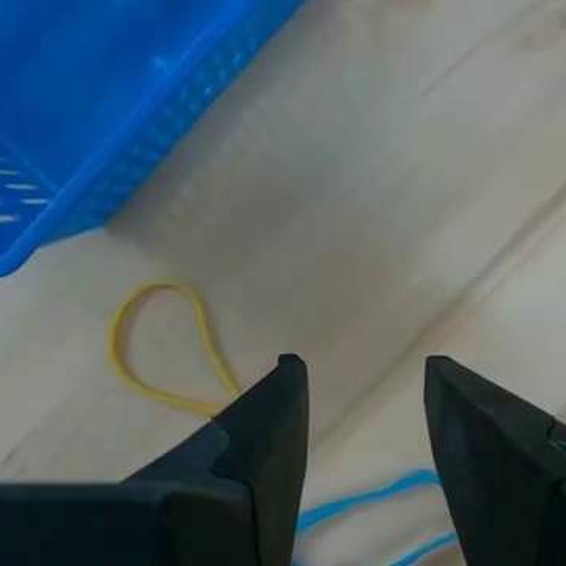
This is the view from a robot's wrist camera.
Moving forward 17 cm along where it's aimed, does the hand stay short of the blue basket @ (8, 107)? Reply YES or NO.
NO
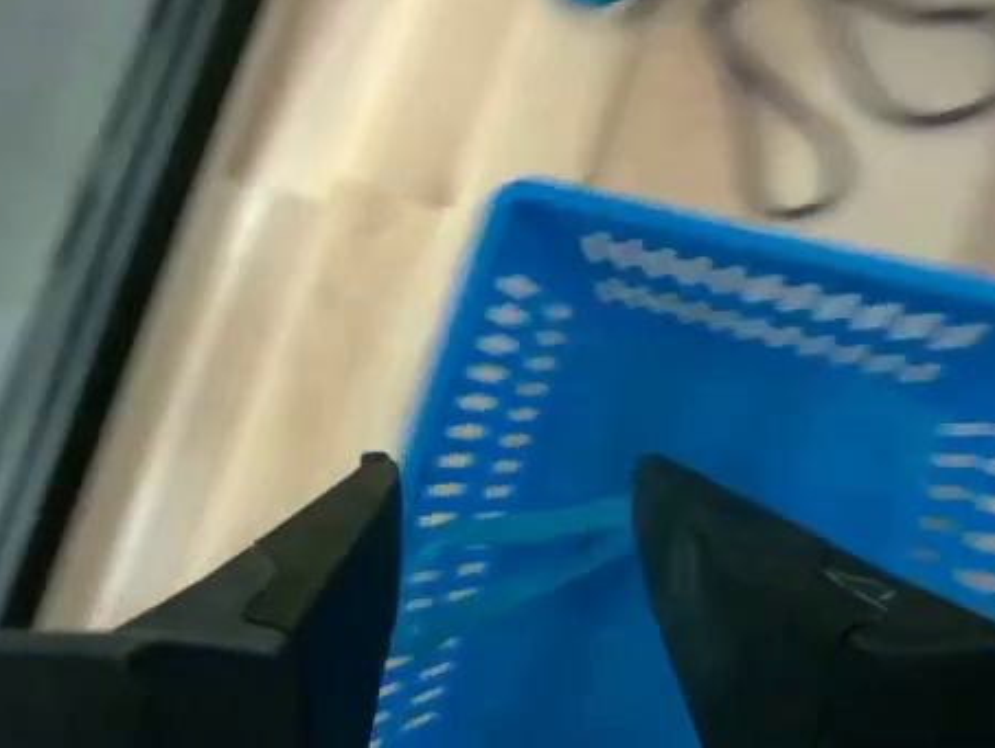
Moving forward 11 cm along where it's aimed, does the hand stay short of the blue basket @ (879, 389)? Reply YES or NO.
NO
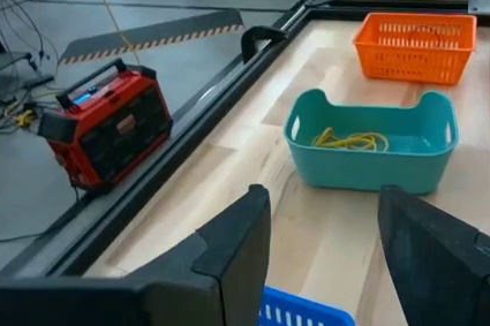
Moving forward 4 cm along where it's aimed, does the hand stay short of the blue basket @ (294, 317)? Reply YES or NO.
YES
